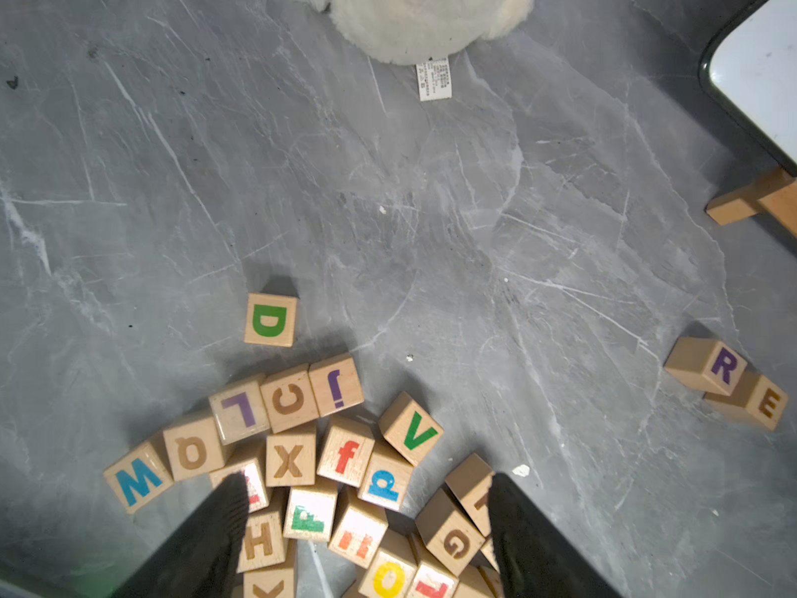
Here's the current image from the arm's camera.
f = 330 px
Q1. Should the TCP slide left or right to align with the green-D cube seen at 271,319?
A1. Going by the photo, left.

Q2. fingertips to the green-D cube seen at 271,319, forward component along the tool axis only (inches)?
A2. 4.5 inches ahead.

